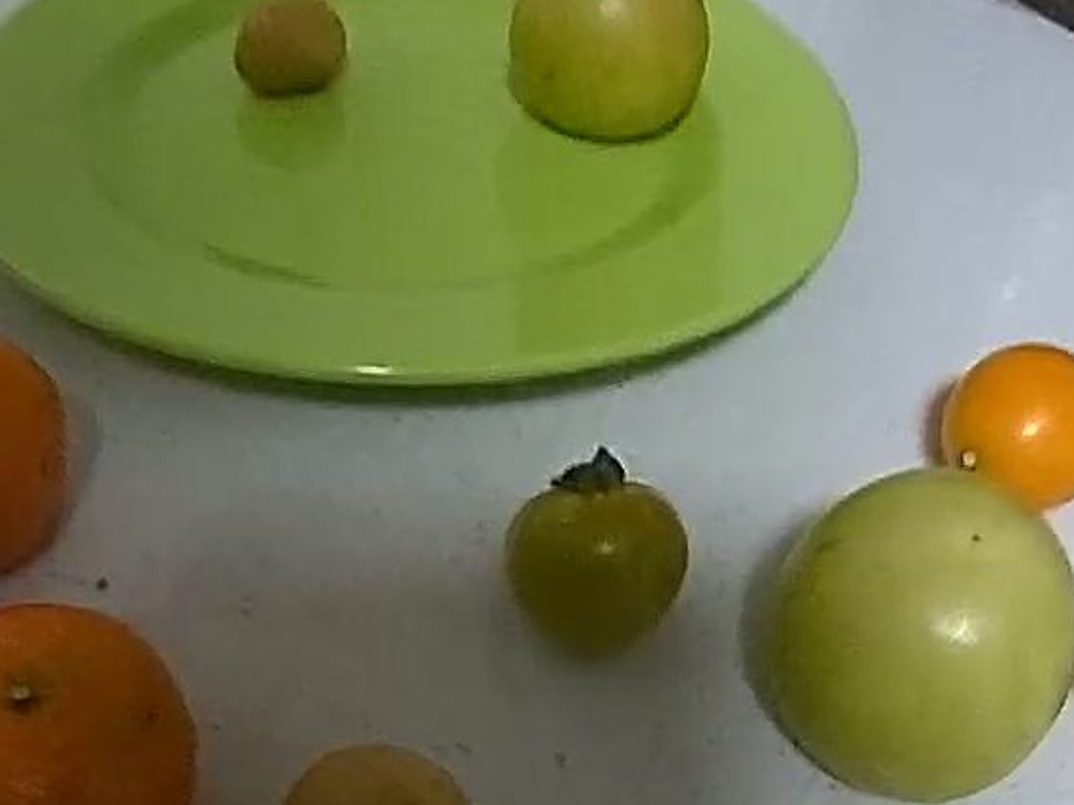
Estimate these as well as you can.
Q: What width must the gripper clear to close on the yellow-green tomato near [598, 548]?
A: 2.8 cm
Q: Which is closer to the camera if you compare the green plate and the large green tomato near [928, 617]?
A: the large green tomato
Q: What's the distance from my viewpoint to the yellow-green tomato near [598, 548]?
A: 17.8 cm
